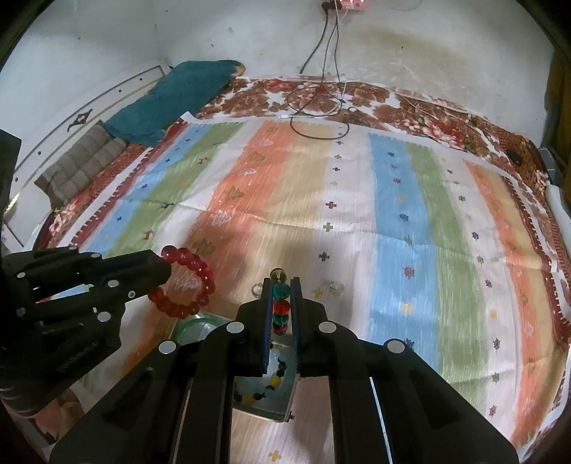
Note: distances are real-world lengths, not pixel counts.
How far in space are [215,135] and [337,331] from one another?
0.660 m

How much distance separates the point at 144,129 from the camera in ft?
2.031

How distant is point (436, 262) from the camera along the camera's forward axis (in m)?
0.302

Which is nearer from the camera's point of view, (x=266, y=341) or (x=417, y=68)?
(x=266, y=341)

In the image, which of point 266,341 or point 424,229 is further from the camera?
point 424,229

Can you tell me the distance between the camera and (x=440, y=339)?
0.226 metres

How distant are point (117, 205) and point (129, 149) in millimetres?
335

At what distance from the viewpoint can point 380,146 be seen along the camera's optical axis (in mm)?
523

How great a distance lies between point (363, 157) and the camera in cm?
48.8

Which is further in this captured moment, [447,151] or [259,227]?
[447,151]

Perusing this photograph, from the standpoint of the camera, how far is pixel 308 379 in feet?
0.720

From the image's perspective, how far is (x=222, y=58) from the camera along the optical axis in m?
0.794

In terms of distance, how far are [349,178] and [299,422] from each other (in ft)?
1.434

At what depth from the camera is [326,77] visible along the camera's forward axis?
2.501 ft

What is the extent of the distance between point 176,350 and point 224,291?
24.3 centimetres

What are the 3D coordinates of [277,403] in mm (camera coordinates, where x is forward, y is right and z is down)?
(201, -8, 197)

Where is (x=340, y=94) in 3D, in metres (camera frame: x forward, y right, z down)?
(0.712, 0.219, -0.546)
